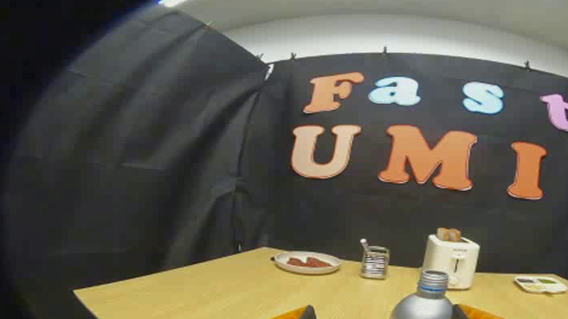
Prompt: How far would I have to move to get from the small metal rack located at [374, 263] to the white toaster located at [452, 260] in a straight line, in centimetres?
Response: The distance is about 20.9 cm.

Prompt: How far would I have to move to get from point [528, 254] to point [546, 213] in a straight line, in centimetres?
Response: The distance is about 17.6 cm.

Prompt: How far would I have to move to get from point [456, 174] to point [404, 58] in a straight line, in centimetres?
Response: The distance is about 58.7 cm.

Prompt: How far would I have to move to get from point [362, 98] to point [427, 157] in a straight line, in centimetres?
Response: The distance is about 35.8 cm.

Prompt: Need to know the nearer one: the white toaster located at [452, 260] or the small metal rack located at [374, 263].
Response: It looks like the white toaster is nearer.

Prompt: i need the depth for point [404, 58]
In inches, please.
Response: Approximately 36.8 in.

